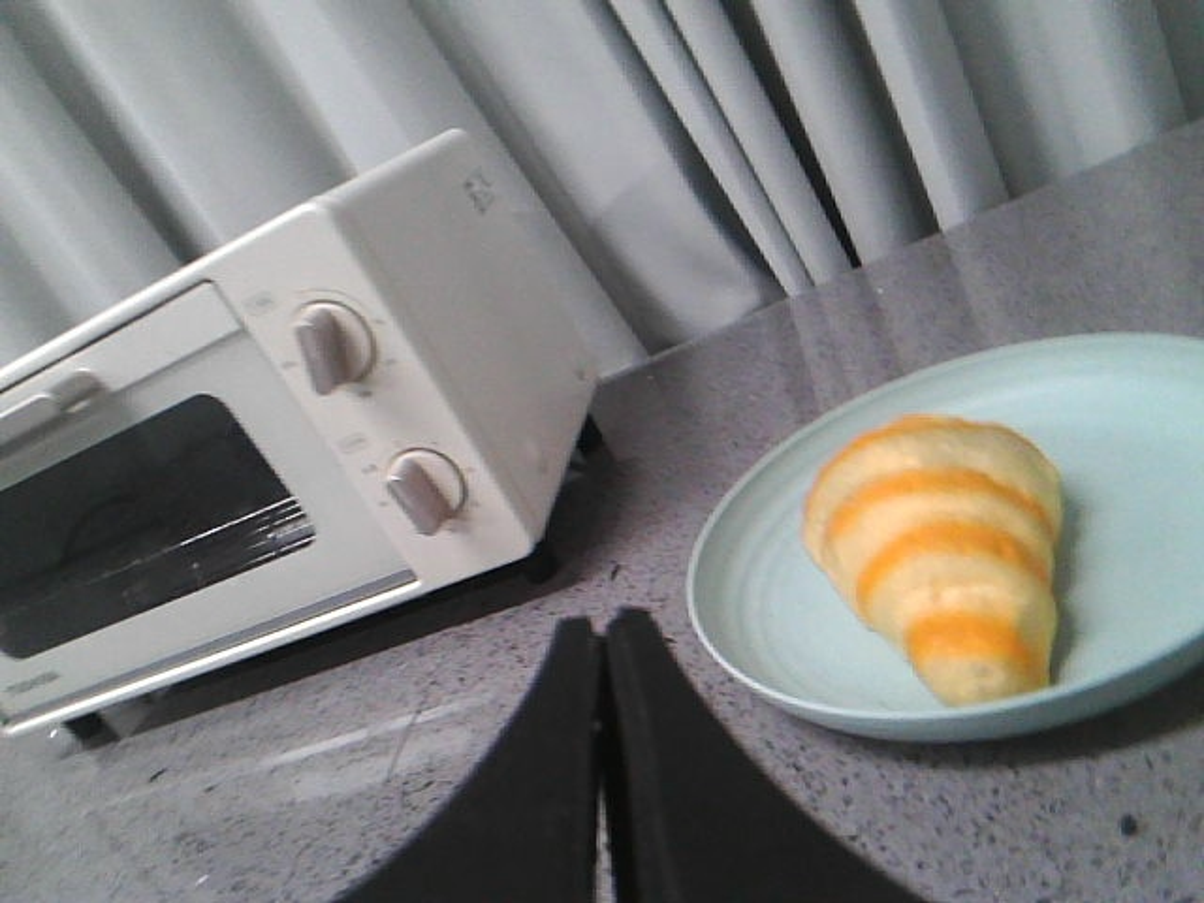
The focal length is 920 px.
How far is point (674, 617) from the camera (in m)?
0.38
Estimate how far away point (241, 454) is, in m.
0.43
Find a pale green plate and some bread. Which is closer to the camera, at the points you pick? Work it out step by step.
Pale green plate: pixel (1110, 403), depth ≈ 34.1 cm
Bread: pixel (934, 512), depth ≈ 27.6 cm
Comparison: 27.6 < 34.1
Closer to the camera: bread
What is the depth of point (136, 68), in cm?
67.2
